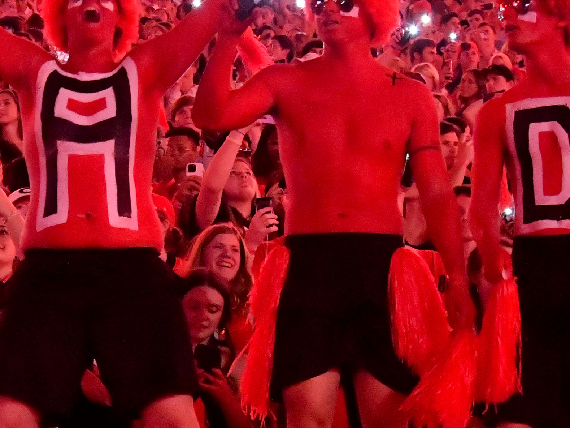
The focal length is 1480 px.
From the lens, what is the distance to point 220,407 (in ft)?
15.8

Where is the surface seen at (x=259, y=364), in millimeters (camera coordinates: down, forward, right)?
(417, 4121, -73)

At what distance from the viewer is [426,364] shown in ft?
13.0

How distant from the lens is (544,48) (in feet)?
14.0

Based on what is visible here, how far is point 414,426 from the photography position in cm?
414

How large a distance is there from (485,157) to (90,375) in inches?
58.2

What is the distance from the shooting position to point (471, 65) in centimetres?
893

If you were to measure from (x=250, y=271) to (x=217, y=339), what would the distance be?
12.4 inches

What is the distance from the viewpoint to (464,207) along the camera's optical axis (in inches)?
246

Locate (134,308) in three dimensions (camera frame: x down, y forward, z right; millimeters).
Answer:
(241, 3770, -385)

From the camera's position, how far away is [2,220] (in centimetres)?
489

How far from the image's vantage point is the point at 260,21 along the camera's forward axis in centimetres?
1198

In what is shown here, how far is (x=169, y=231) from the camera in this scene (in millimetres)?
5953

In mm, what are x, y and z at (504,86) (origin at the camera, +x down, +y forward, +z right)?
(-664, 7839, 1131)

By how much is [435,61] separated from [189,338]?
582 cm

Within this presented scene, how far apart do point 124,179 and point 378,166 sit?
690 millimetres

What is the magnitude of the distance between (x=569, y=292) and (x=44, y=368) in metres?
1.42

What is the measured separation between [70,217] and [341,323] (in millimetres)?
760
